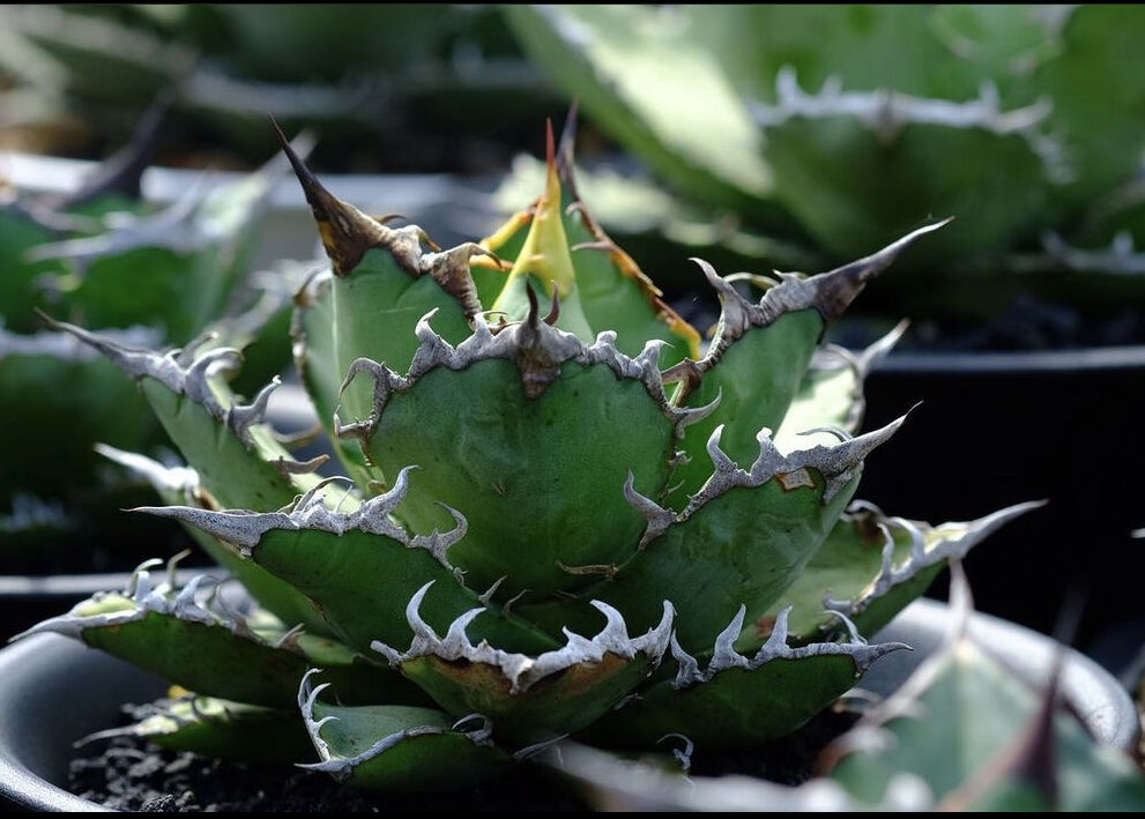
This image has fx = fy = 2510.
Operator: Need the agave rosette at (525,507)'s length.
(a) 7.6 centimeters (b) 16.3 centimeters
Robot: (b) 16.3 centimeters
